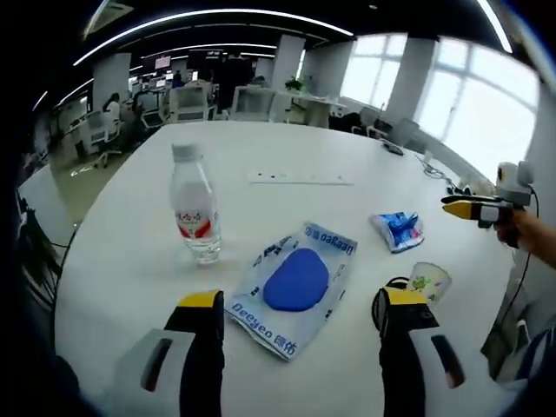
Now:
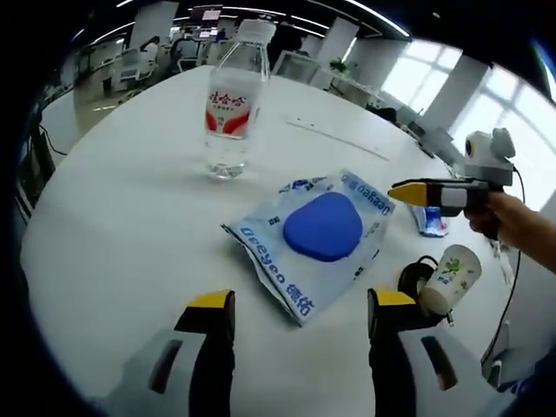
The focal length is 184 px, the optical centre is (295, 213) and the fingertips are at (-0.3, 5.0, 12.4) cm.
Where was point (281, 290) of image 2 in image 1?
[270, 342]
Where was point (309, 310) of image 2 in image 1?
[294, 350]
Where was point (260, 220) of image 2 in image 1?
[244, 294]
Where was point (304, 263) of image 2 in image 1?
[285, 317]
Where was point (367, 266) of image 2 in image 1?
[335, 307]
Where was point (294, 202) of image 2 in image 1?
[268, 269]
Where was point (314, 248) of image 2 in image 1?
[290, 304]
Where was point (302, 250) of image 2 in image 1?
[282, 308]
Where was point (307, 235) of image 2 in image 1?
[284, 295]
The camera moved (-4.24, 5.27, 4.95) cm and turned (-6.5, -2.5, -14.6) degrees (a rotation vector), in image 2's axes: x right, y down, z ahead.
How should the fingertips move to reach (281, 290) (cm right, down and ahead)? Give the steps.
Match in image 1: (270, 342)
Lens distortion: too large to triangulate
Depth by eye ≈ 13.1 cm
Right of the camera ≈ -1.1 cm
Down from the camera ≈ 5.8 cm
From the fingertips = (right, down, depth) − fingertips = (-1.1, 5.8, 13.1) − (-0.3, 5.0, 12.4) = (-0.8, 0.8, 0.7) cm
Between the fingers? maybe
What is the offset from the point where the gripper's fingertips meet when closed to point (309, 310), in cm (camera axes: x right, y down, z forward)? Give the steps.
Match in image 1: (294, 350)
Lens distortion: too large to triangulate
Depth by eye ≈ 13.5 cm
Right of the camera ≈ 1.1 cm
Down from the camera ≈ 7.9 cm
From the fingertips = (right, down, depth) − fingertips = (1.1, 7.9, 13.5) − (-0.3, 5.0, 12.4) = (1.4, 2.9, 1.1) cm
Between the fingers? no
